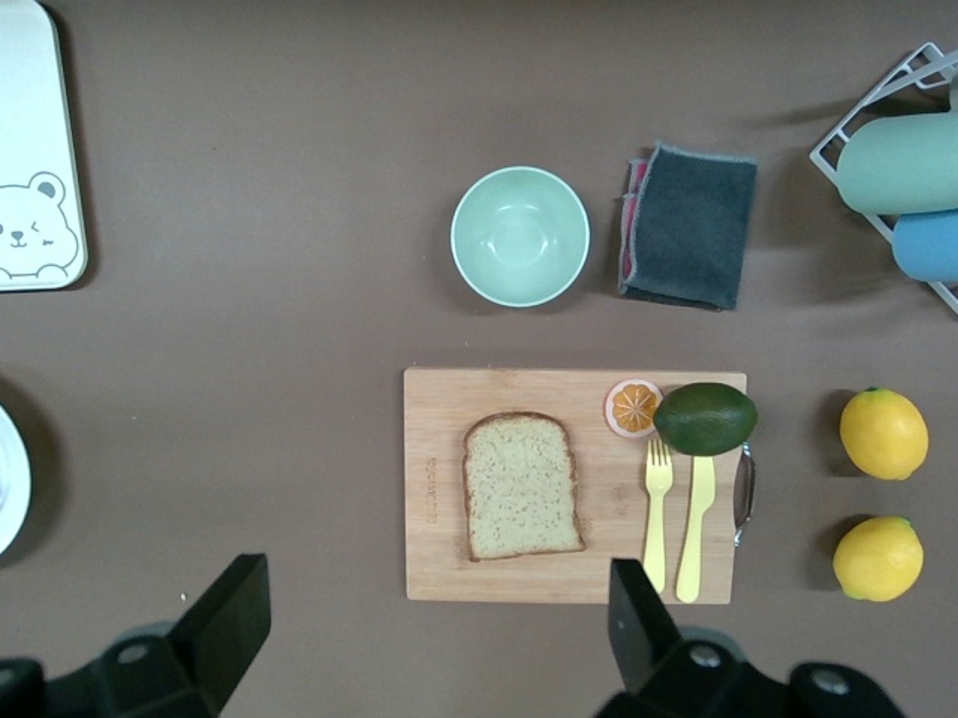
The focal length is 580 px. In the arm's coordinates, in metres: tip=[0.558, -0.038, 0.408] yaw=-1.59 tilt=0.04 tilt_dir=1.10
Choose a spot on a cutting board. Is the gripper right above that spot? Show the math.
Cutting board: at (446, 400)
Spot straight below the gripper: (481, 381)
Offset right in the picture ≈ -0.034 m
Offset up in the picture ≈ -0.018 m
Picture right, in the arm's axes = (cos(yaw), sin(yaw)) = (cos(-1.59), sin(-1.59)) = (-0.019, -1.000)
Picture up, in the arm's axes = (-sin(yaw), cos(yaw)) = (1.000, -0.019)
Move = offset right × picture right + offset up × picture up = -0.034 × (-0.019, -1.000) + (-0.018) × (1.000, -0.019) = (-0.017, 0.034) m
Target = tip + move = (0.558, -0.038) + (-0.017, 0.034) = (0.541, -0.004) m
Length of the move = √((-0.017)² + 0.034²) = 0.038 m
Lined up (within 0.02 m)? 0.038 ≥ 0.02, so no
